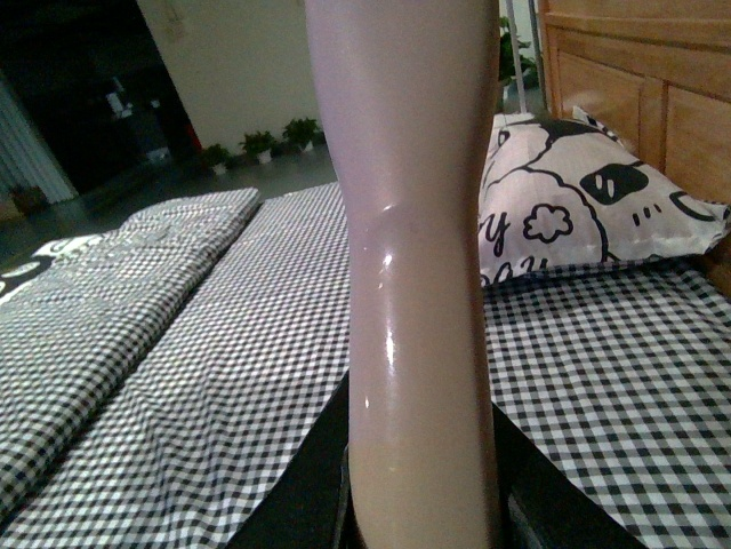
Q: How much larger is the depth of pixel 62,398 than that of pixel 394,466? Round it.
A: 28 inches
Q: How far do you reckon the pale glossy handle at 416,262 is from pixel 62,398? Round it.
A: 36 inches
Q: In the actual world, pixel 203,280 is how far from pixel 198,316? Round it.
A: 9 inches
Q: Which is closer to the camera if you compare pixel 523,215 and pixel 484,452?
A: pixel 484,452
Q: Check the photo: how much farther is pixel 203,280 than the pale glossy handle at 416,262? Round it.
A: 47 inches
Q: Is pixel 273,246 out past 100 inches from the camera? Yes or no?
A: no
